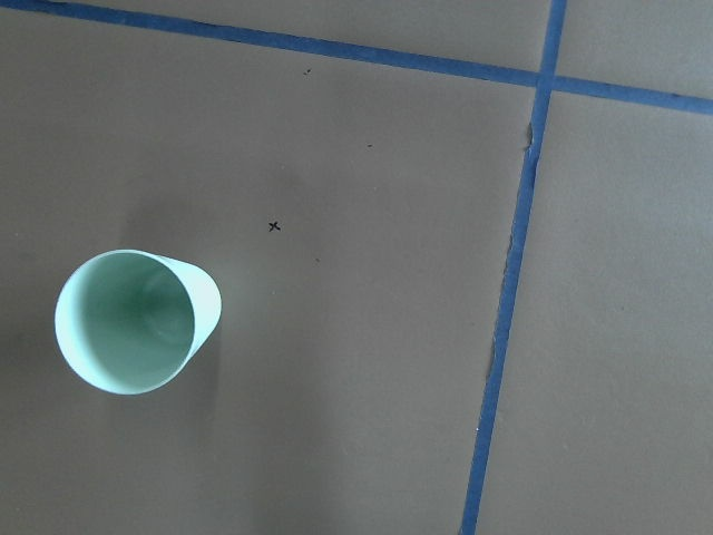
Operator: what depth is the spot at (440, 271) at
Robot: about 35.0cm
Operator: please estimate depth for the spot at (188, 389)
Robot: about 35.6cm
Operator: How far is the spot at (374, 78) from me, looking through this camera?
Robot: about 34.4cm
